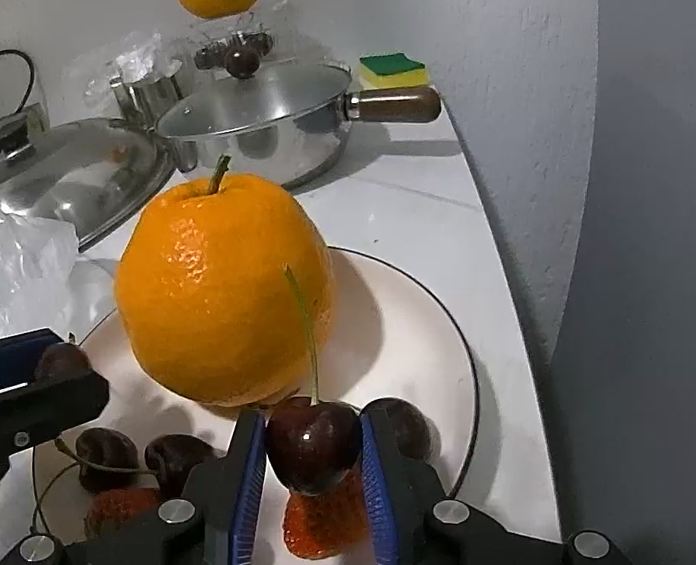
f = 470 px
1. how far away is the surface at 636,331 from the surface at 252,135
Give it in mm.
~368mm
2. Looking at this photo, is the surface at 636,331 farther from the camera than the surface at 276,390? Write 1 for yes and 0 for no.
1
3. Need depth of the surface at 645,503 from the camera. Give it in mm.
~329mm
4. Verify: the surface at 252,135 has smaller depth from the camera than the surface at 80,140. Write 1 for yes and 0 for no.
1
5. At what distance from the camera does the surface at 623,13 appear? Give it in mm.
~295mm
